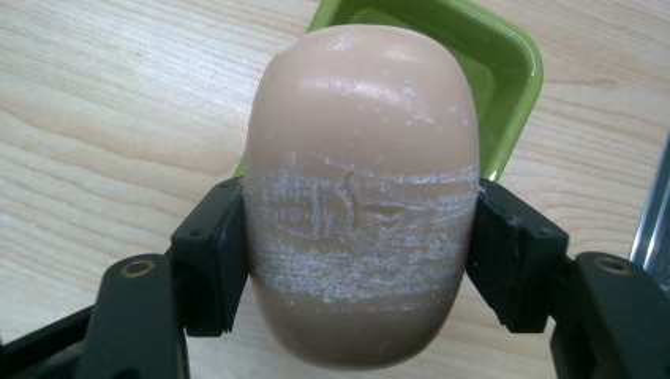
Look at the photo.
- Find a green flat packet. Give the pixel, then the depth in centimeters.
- no green flat packet visible
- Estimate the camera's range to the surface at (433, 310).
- 7.7 cm
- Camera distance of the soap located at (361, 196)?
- 6.5 cm
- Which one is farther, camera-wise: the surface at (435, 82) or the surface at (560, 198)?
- the surface at (560, 198)
